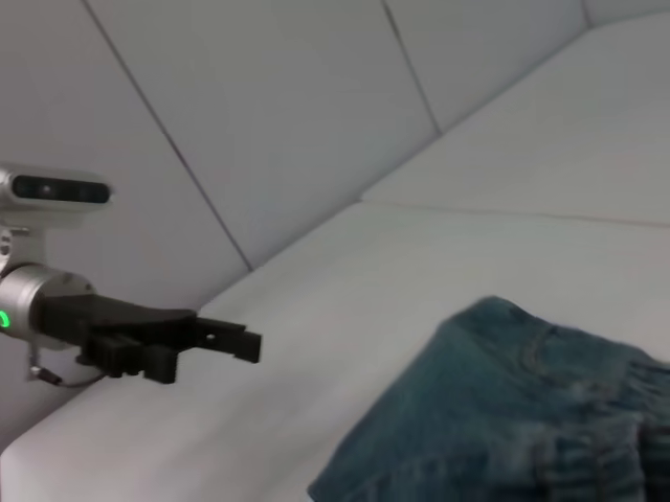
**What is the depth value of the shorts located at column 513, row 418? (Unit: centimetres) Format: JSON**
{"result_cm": 40.0}

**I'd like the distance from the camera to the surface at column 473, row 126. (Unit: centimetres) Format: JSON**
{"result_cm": 104.8}

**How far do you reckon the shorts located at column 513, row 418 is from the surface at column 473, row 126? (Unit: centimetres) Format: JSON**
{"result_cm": 72.7}

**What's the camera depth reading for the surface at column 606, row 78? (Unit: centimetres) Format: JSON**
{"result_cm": 92.5}

